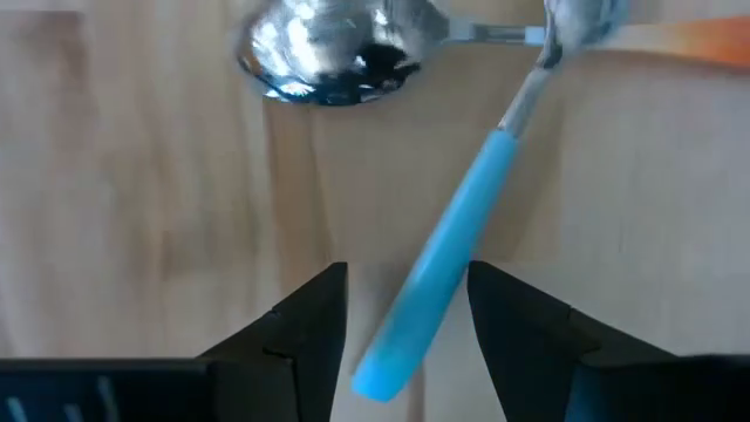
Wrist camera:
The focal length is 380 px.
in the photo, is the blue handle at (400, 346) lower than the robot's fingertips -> Yes.
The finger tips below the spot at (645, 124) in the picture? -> Yes.
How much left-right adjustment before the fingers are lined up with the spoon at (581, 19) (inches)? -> 1.9 in right.
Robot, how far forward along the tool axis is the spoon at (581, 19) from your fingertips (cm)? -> 2.4 cm.
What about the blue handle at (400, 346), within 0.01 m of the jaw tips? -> No.
